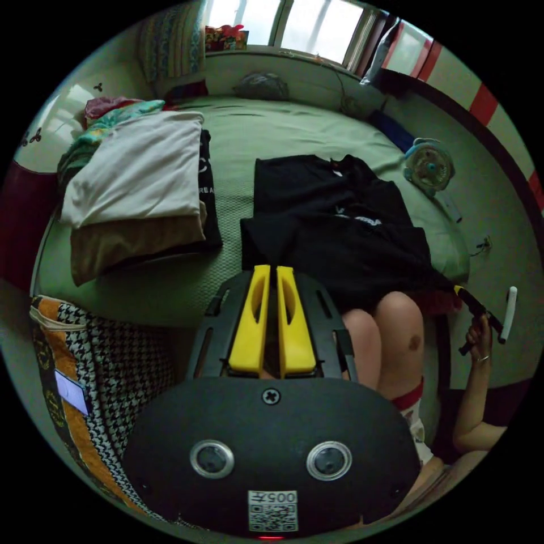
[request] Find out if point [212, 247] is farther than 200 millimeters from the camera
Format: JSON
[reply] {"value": true}
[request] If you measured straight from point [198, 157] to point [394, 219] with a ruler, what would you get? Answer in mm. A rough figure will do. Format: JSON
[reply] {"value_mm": 668}
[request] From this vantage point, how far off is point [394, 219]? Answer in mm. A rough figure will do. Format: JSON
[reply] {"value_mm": 480}
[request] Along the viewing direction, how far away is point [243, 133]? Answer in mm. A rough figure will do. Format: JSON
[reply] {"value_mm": 545}
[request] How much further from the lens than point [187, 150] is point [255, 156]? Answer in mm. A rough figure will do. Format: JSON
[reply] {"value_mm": 217}
